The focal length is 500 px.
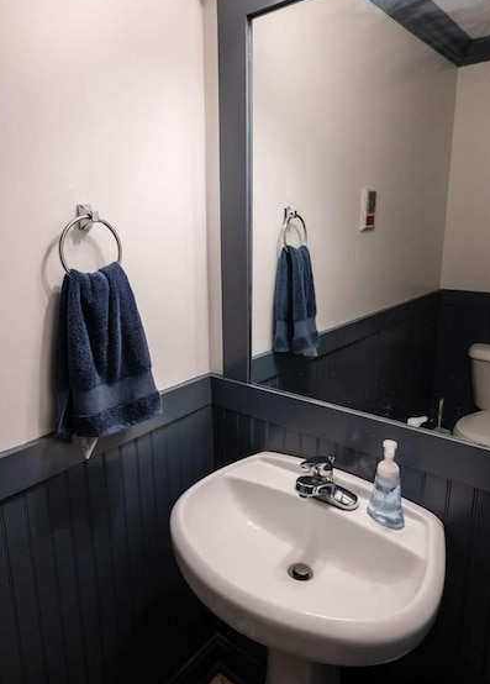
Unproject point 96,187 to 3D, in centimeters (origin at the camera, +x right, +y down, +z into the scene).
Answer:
(-32, -33, 107)

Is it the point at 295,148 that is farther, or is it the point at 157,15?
the point at 295,148

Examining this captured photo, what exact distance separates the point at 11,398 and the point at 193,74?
0.91m

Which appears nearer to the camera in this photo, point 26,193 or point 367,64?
point 26,193

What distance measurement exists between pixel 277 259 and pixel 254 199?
0.58 ft

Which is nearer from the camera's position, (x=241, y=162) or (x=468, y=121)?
(x=468, y=121)

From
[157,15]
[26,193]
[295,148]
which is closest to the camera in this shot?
[26,193]

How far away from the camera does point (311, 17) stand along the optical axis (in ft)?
4.07

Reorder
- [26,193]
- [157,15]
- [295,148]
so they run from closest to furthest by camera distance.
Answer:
[26,193]
[157,15]
[295,148]

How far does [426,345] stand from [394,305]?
0.15m

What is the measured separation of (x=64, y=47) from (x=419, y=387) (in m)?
1.06

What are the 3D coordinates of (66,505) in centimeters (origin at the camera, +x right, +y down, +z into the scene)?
(-41, 37, 108)

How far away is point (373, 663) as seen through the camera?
803mm

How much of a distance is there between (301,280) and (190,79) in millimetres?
589

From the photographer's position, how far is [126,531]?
4.12 feet

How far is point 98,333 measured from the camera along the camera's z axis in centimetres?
104

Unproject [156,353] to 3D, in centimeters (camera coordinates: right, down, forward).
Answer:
(-23, 3, 127)

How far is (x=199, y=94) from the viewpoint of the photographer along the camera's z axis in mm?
1302

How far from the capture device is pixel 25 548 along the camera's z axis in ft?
3.32

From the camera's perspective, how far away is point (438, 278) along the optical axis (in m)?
1.20

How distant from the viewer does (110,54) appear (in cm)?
106

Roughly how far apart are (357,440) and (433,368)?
247mm

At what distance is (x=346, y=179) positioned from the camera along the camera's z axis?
4.51ft
